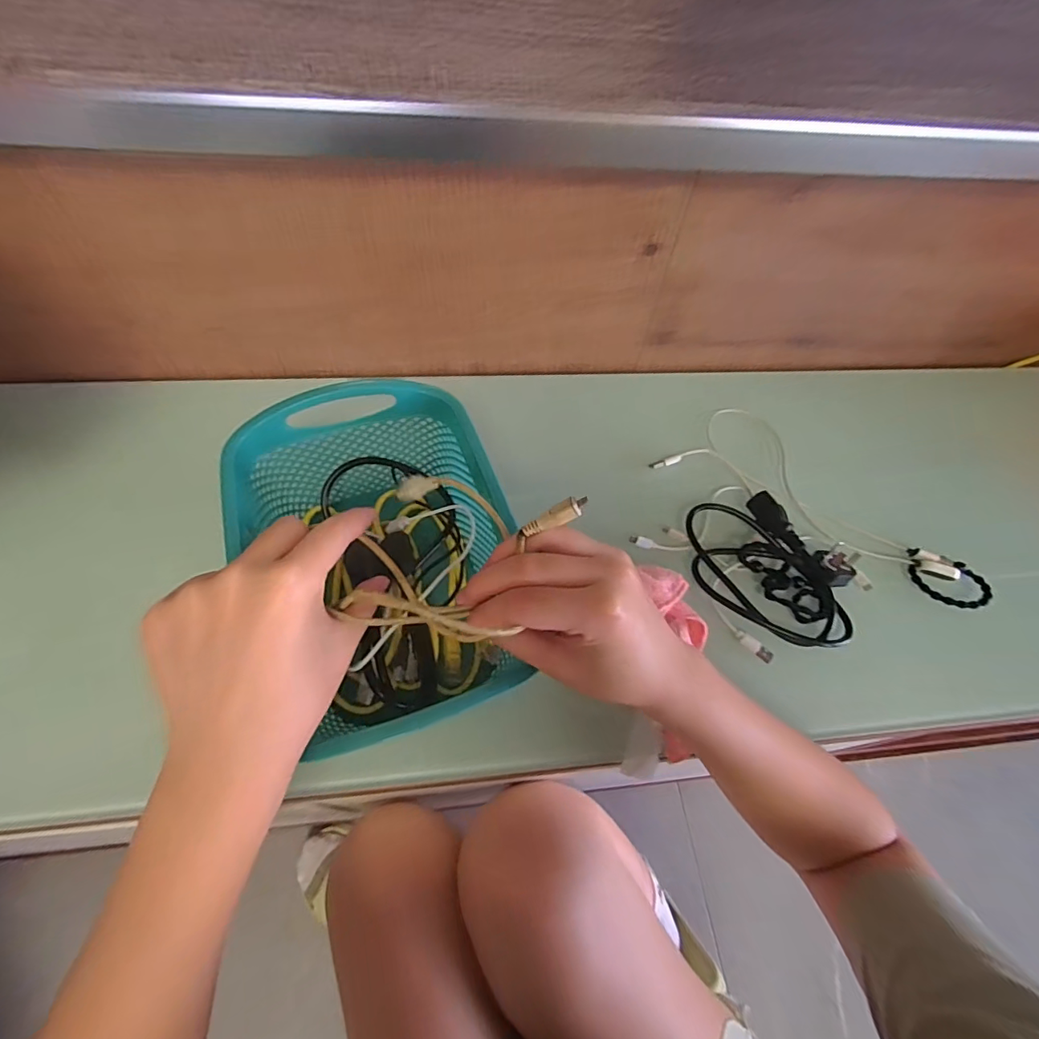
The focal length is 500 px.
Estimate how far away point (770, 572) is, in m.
0.419
